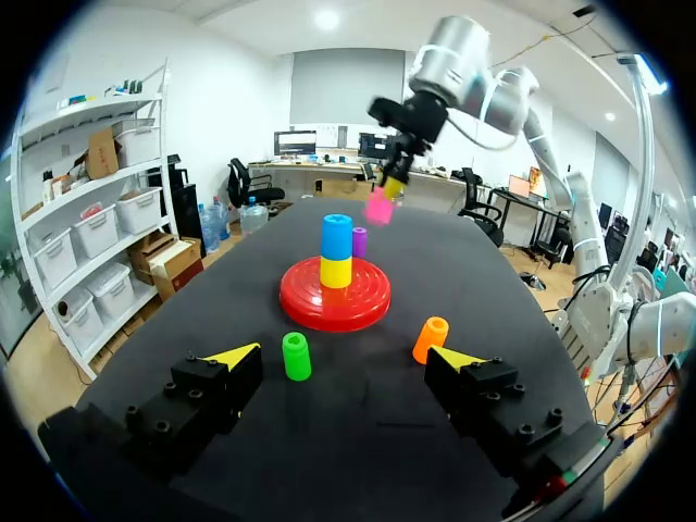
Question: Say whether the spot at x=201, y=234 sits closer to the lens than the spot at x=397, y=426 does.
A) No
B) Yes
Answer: A

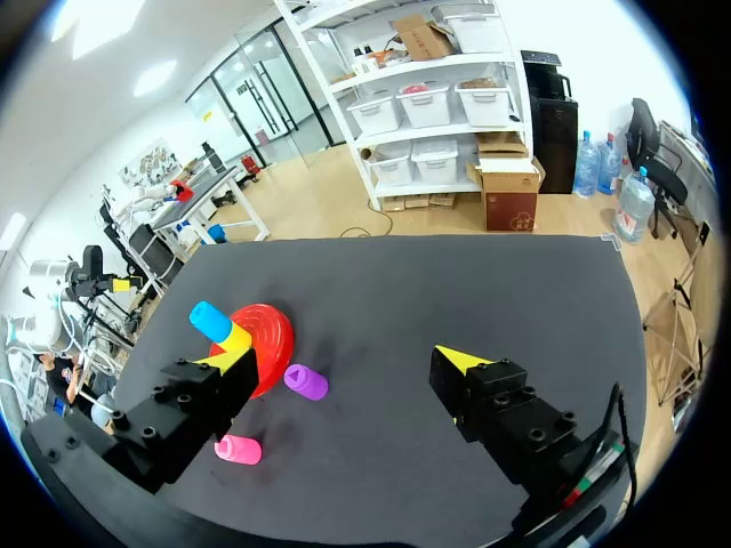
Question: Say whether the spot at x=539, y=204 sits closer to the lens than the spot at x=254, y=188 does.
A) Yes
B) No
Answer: A

